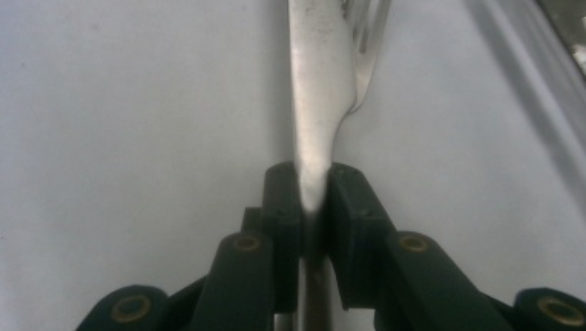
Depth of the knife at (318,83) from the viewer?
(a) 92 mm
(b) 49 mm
a
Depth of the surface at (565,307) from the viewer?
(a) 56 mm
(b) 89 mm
a
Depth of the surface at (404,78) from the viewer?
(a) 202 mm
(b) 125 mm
b
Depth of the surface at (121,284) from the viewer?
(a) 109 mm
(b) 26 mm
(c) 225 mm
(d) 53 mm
a
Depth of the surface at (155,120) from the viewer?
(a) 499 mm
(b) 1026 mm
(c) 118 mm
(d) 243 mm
c
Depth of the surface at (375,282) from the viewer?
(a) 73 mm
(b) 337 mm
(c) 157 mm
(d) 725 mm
a
